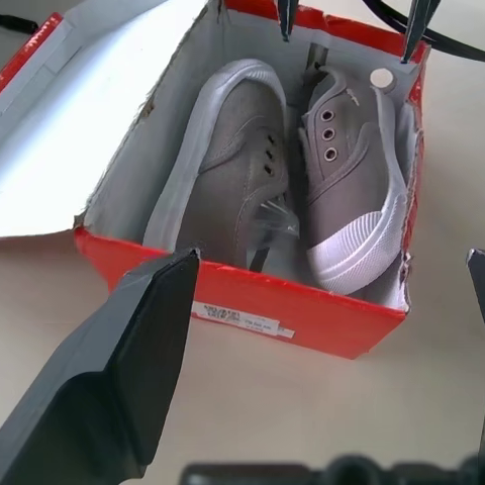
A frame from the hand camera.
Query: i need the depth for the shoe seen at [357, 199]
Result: ~19.2 centimeters
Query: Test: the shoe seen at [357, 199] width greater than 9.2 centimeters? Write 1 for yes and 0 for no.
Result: 0
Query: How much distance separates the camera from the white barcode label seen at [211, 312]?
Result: ~19.8 centimeters
